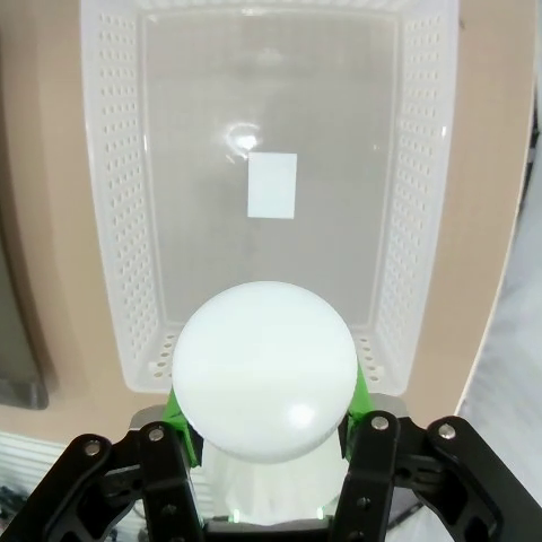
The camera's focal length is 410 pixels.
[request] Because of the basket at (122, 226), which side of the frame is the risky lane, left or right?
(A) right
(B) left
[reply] (B) left
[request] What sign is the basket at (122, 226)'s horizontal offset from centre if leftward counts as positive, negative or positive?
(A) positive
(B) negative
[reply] (A) positive
